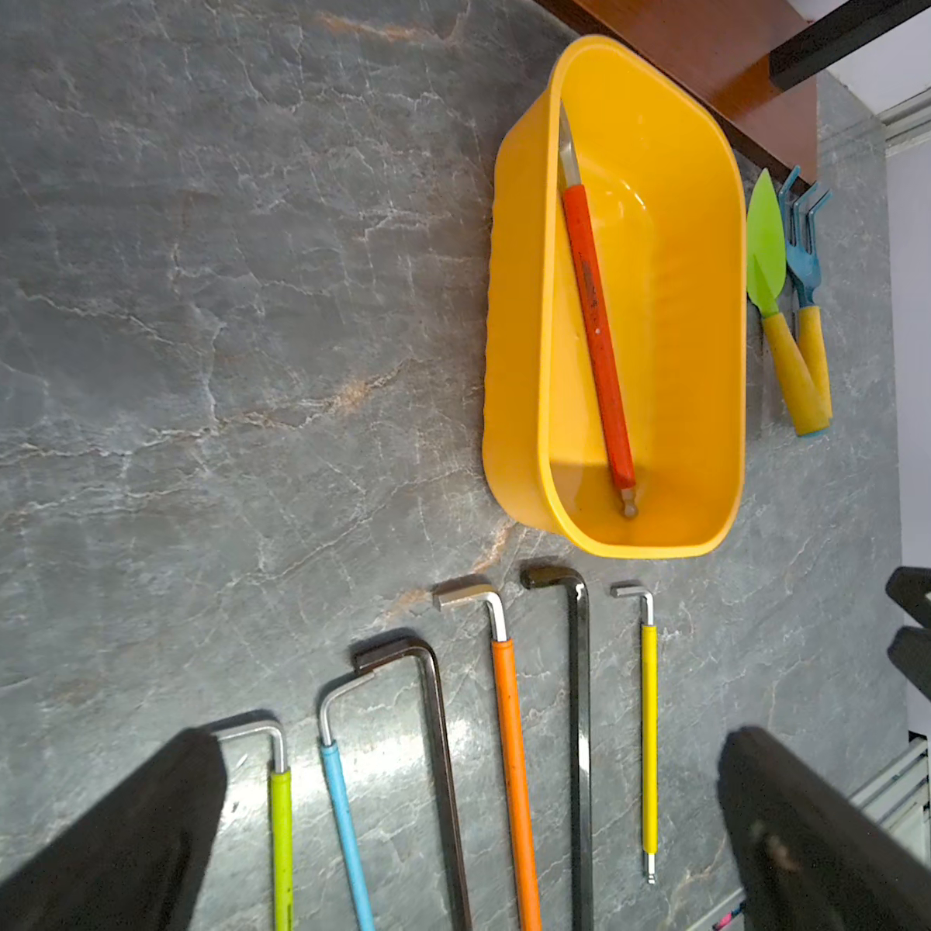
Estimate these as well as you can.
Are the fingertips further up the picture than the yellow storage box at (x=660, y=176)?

no

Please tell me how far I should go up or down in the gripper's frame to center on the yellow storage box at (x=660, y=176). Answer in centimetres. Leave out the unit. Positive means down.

-8.8

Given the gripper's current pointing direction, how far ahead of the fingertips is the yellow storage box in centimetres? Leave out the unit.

31.8

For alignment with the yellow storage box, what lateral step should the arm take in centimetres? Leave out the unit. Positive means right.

+12.9

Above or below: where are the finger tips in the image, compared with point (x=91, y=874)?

above

